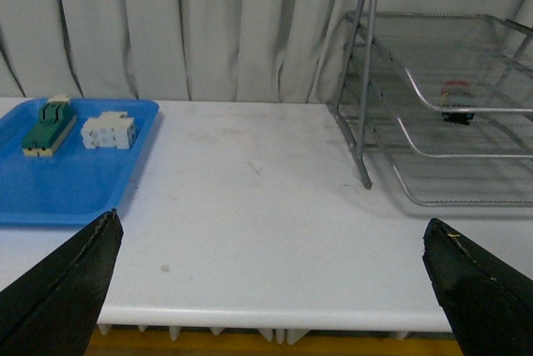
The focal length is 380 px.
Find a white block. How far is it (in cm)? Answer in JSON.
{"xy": [109, 131], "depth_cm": 58.7}
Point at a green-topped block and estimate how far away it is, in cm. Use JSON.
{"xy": [49, 127], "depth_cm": 60.7}
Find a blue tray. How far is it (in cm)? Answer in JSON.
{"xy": [18, 177], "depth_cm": 54.3}
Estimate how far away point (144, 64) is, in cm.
70.2
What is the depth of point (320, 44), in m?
0.681
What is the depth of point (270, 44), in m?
0.674
